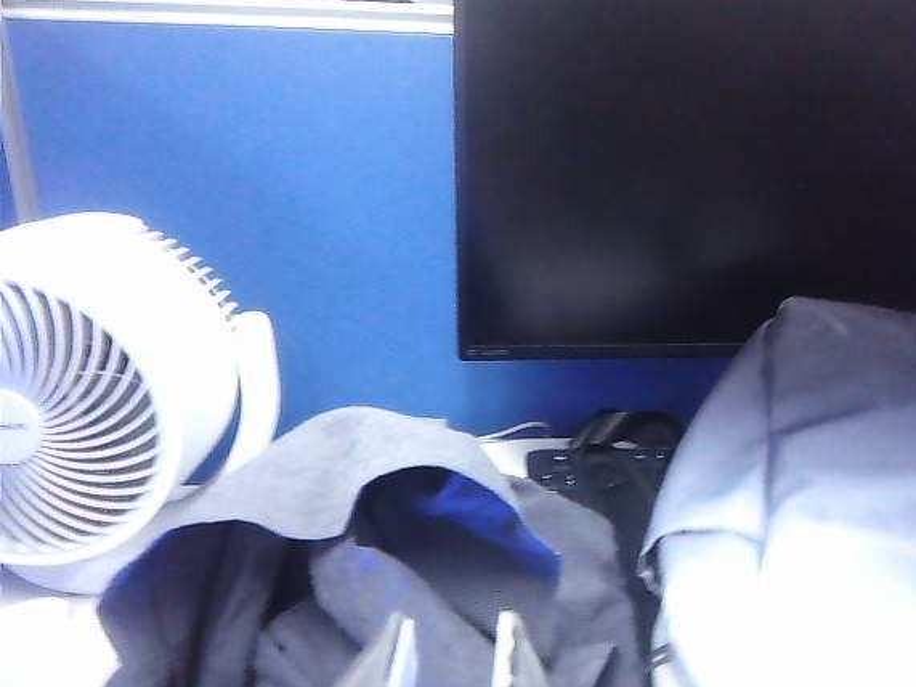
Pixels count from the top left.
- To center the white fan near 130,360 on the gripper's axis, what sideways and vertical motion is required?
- It's 23.0 centimetres to the left and 14.6 centimetres down in the gripper's frame.
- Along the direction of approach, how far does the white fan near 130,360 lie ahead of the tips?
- Around 30.8 centimetres to go.
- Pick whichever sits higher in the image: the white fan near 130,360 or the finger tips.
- The white fan near 130,360 is higher in the image.
